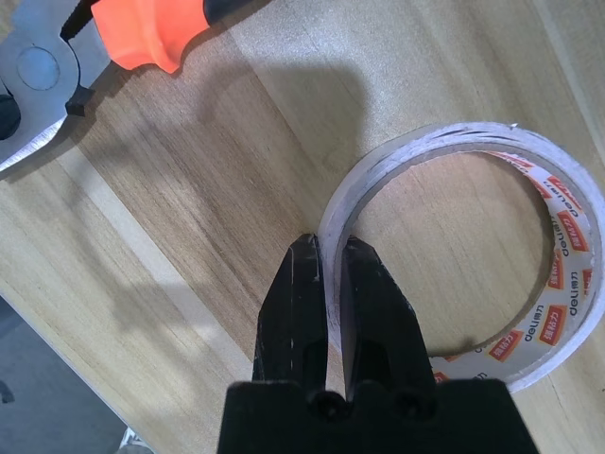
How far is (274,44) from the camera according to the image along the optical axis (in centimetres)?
10.1

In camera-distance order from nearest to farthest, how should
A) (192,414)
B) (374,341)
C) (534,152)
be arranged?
(374,341) < (534,152) < (192,414)

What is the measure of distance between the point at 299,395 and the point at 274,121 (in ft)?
0.241

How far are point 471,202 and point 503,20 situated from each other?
0.166ft

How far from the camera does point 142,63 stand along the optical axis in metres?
0.096

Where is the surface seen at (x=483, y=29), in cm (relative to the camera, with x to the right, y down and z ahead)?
(5.0, -5.4, 10.2)

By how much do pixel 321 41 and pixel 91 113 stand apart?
0.220ft

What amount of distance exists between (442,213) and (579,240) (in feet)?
0.140

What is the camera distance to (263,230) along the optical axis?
0.113 meters

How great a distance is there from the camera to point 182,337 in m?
0.121

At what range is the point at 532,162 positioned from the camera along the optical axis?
10.2 cm

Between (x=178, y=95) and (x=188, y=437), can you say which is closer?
(x=178, y=95)

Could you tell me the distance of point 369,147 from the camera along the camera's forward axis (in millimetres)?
108

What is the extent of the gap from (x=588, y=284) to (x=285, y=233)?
93mm

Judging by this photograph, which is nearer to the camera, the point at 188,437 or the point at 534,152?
the point at 534,152

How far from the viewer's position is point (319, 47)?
0.102m

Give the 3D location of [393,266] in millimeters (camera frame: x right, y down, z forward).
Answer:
(30, 13, 118)

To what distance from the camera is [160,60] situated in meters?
0.094

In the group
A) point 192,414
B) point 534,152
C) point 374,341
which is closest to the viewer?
point 374,341

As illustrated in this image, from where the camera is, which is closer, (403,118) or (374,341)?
(374,341)

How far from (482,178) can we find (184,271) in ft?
0.313

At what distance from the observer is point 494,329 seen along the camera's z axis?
0.412ft

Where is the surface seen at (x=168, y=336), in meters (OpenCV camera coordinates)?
(-0.043, 0.036, 0.121)
